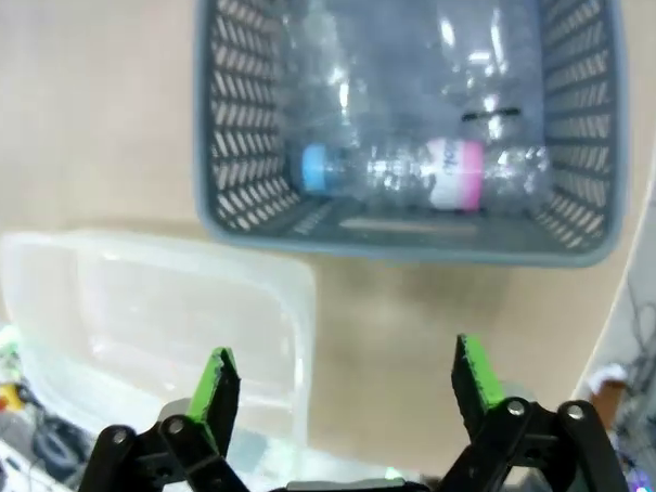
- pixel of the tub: (292, 314)
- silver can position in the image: silver can not found
